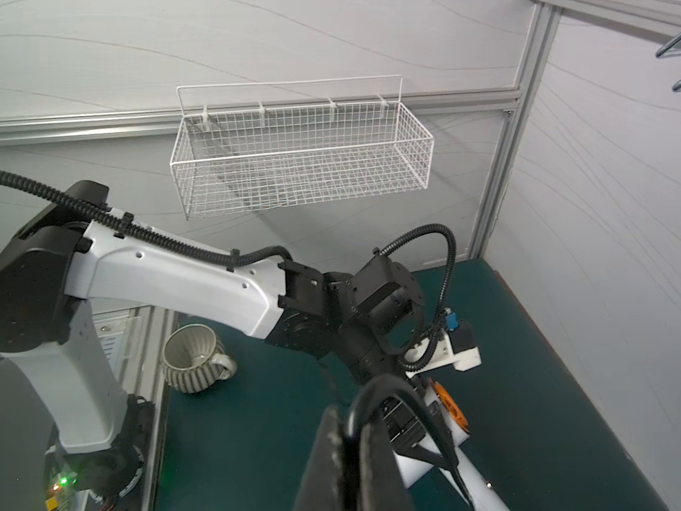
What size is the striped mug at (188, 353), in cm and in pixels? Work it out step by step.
True span ≈ 11.0 cm
Edge pixels: (174, 332), (210, 385)
Span in pixels = √((210 − 174)² + (385 − 332)²) = 64 px
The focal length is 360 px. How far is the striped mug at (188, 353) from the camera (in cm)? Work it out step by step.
Distance from the camera = focal length × true span ÷ span in pixels = 360 × 11.0 ÷ 64 = 61.9 cm
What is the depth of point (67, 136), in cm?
53.7
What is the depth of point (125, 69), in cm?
52.5
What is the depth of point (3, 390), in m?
0.647
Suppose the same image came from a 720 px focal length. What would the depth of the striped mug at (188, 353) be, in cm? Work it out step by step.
Distance from the camera = focal length × true span ÷ span in pixels = 720 × 11.0 ÷ 64 = 123.8 cm
